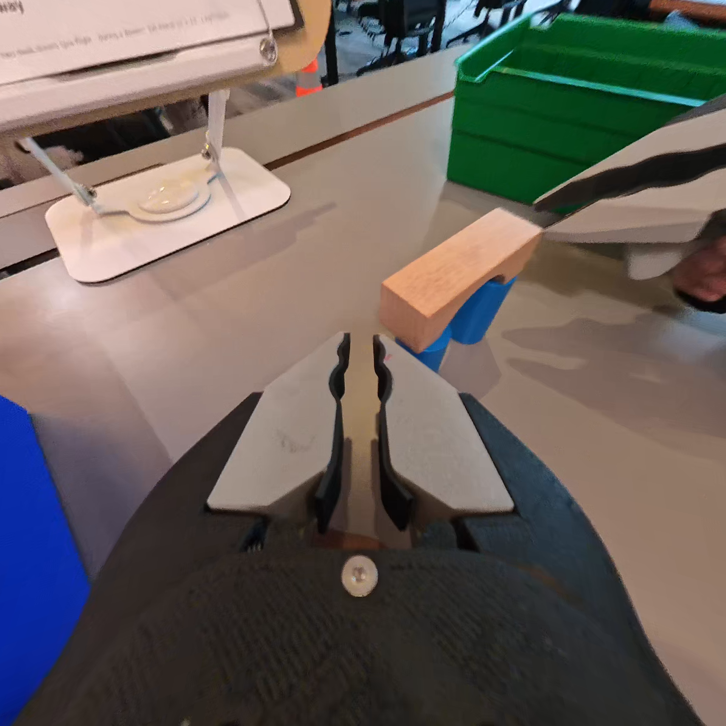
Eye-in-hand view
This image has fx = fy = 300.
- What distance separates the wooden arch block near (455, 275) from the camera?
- 14.3 cm
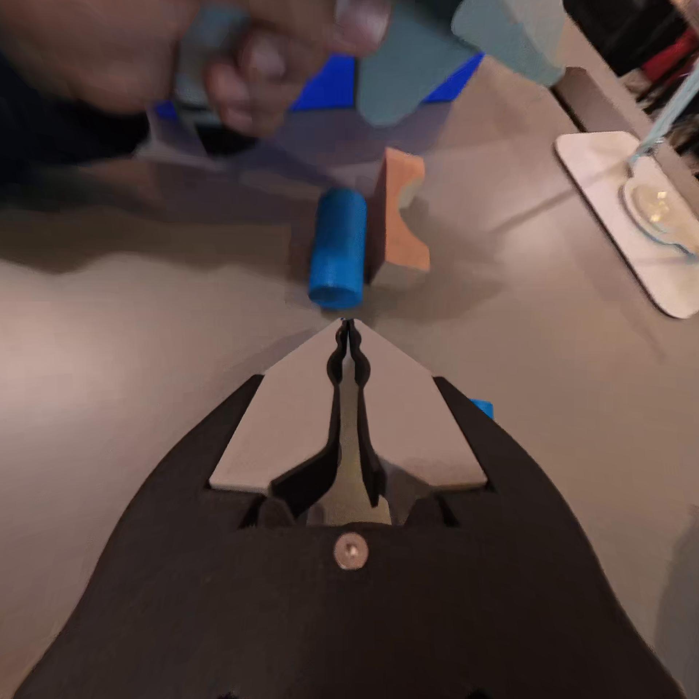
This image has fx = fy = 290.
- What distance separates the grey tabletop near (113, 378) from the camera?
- 13.8 cm
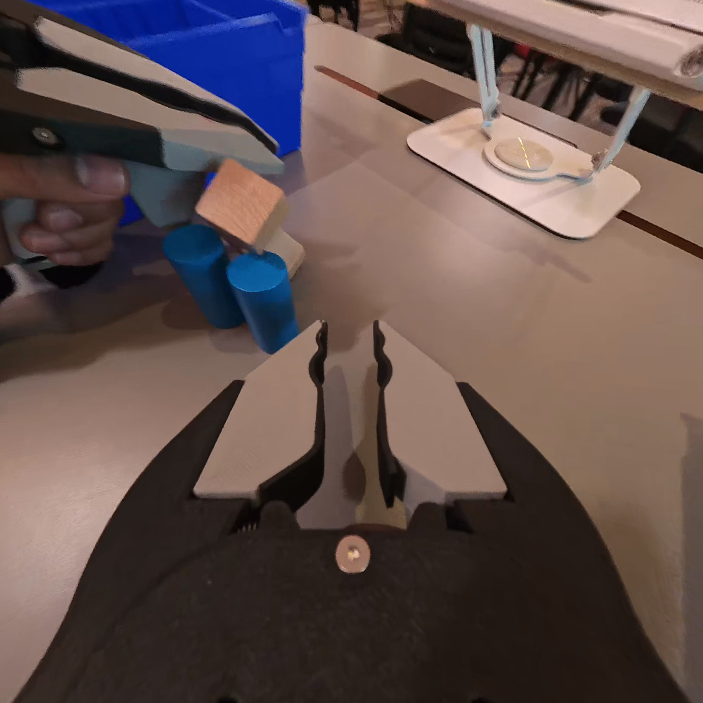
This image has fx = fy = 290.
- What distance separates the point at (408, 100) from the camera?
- 40.7 cm
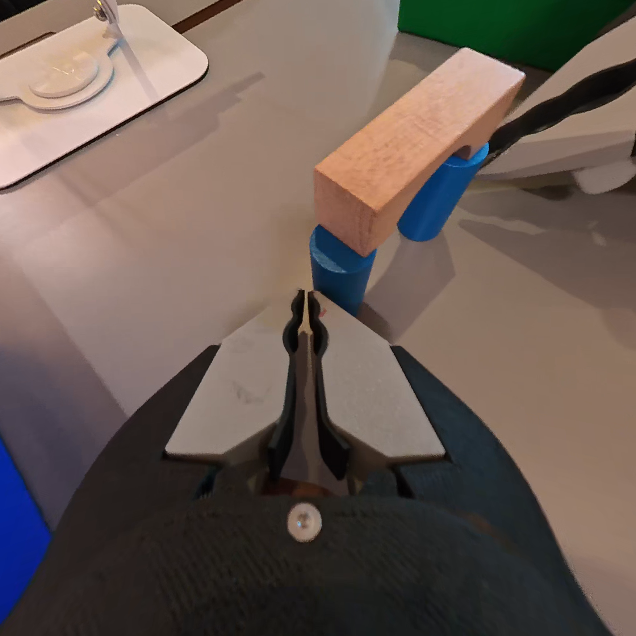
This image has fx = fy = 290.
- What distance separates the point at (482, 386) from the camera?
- 16.3 cm
